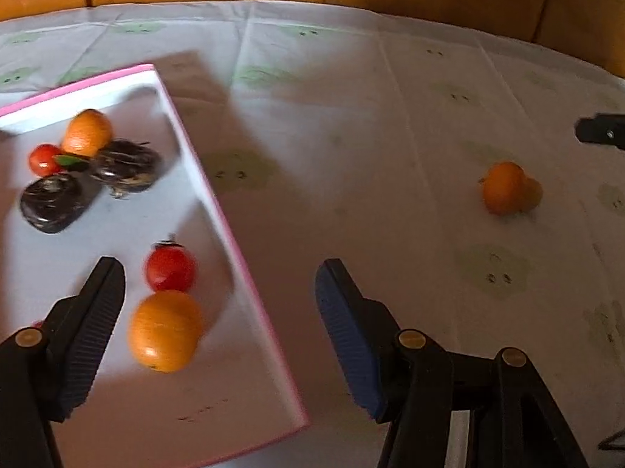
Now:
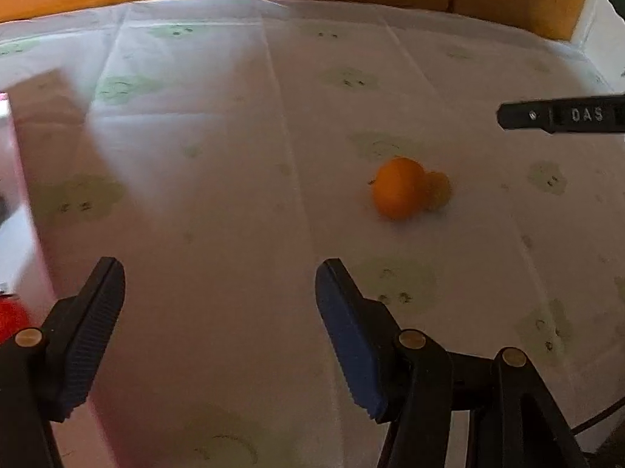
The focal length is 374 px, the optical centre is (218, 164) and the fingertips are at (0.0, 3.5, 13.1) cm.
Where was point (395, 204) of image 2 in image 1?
[503, 200]
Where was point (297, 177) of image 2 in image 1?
[423, 170]
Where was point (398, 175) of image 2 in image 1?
[506, 176]
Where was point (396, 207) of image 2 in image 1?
[503, 202]
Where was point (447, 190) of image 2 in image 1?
[539, 196]
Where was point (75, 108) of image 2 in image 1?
[214, 88]
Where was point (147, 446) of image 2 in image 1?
[307, 391]
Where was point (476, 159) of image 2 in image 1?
[558, 176]
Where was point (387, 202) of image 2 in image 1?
[497, 197]
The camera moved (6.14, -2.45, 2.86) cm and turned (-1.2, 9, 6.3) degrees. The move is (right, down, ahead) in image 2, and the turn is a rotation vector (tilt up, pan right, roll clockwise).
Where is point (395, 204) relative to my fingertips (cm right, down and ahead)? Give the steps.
Match in image 1: (503, 200)
Lens distortion: too large to triangulate
Depth by eye ≈ 21.0 cm
Right of the camera ≈ 10.8 cm
Down from the camera ≈ 2.5 cm
Offset = (right, down, depth) - fingertips = (10.8, 2.5, 21.0) - (0.0, 3.5, 13.1) = (10.8, -1.0, 7.9) cm
Would closing now pinch that exact spot? no
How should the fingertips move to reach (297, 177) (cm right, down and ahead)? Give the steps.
Match in image 1: (423, 170)
Lens distortion: too large to triangulate
Depth by eye ≈ 25.1 cm
Right of the camera = (x - centre x) * depth / focal length = (297 - 218) * 25.1 / 374 = 5.3 cm
Down from the camera = (y - centre y) * depth / focal length = (177 - 164) * 25.1 / 374 = 0.9 cm
Offset = (right, down, depth) - fingertips = (5.3, 0.9, 25.1) - (0.0, 3.5, 13.1) = (5.3, -2.6, 12.0) cm
Would closing now pinch that exact spot? no
